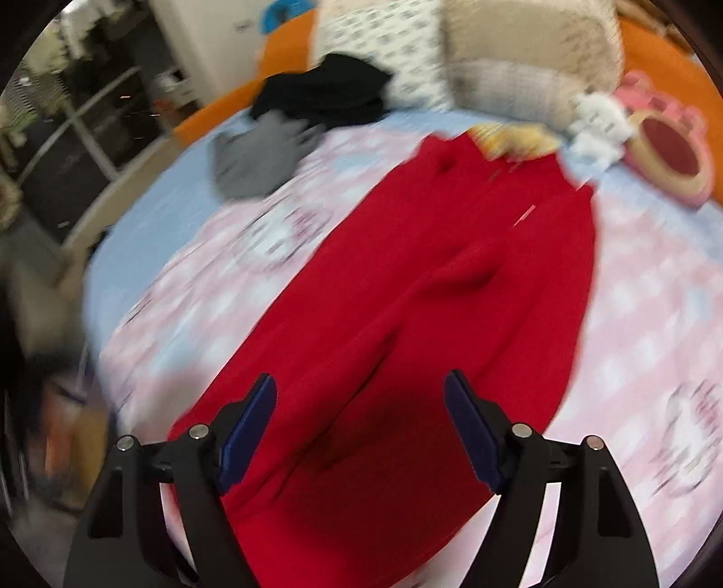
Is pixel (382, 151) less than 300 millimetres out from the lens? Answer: No
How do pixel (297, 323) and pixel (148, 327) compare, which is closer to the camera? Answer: Pixel (297, 323)
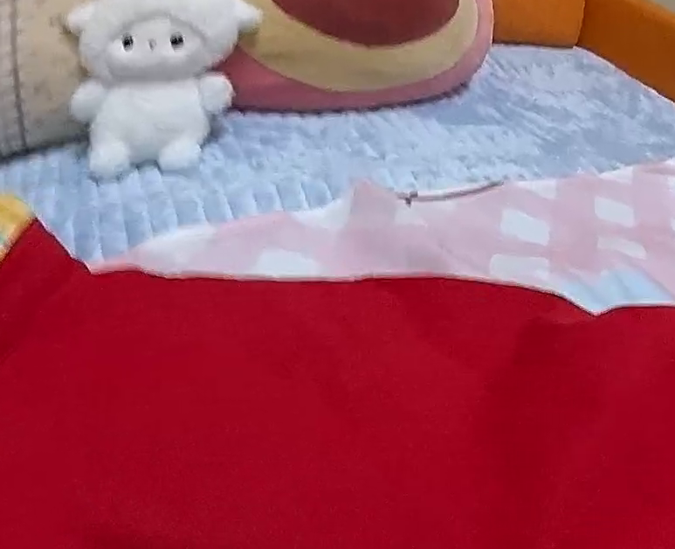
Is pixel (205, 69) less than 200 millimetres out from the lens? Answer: No
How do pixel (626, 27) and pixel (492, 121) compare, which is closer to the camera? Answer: Pixel (492, 121)
